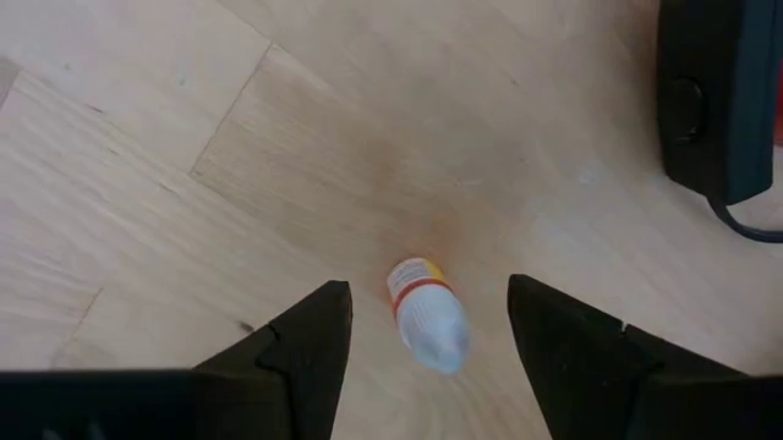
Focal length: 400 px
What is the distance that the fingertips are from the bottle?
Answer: 0.5 centimetres
